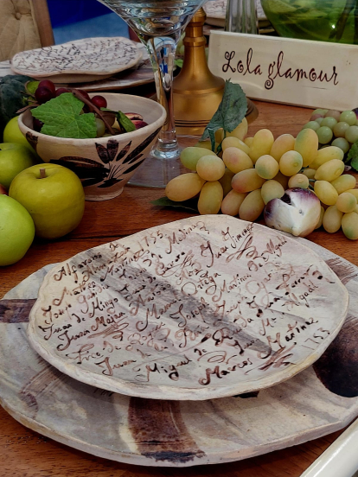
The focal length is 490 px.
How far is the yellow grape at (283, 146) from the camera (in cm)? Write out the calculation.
Endpoints: (272, 156), (292, 136)
Real size ≈ 3.2 cm
Apparent size = √((292 − 272)² + (156 − 136)²) = 28 px
Distance from the camera = focal length × real size / apparent size = 490 × 3.2 / 28 = 56.0 cm
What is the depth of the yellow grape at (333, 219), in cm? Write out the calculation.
Endpoints: (332, 205), (332, 233)
Real size ≈ 3.1 cm
Apparent size = 233 − 205 = 28 px
Distance from the camera = focal length × real size / apparent size = 490 × 3.1 / 28 = 54.2 cm
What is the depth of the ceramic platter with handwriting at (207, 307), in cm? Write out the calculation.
Endpoints: (28, 336), (346, 289)
Real size ≈ 26.0 cm
Apparent size = √((346 − 28)² + (336 − 289)²) = 321 px
Distance from the camera = focal length × real size / apparent size = 490 × 26.0 / 321 = 39.7 cm
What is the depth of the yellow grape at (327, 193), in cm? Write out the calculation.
Endpoints: (316, 180), (334, 205)
Real size ≈ 3.3 cm
Apparent size = √((334 − 316)² + (205 − 180)²) = 31 px
Distance from the camera = focal length × real size / apparent size = 490 × 3.3 / 31 = 52.2 cm
